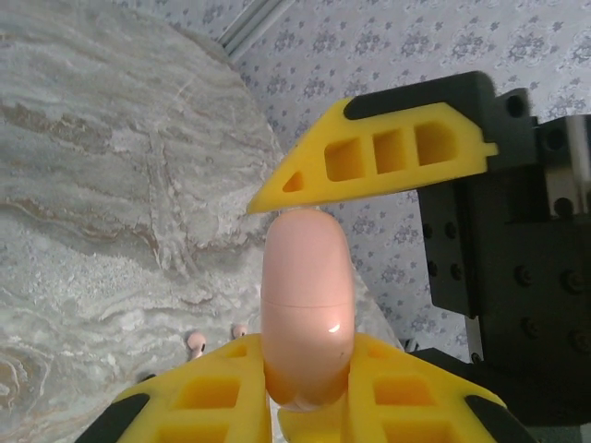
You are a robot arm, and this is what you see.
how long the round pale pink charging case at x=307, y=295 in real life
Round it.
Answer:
4 cm
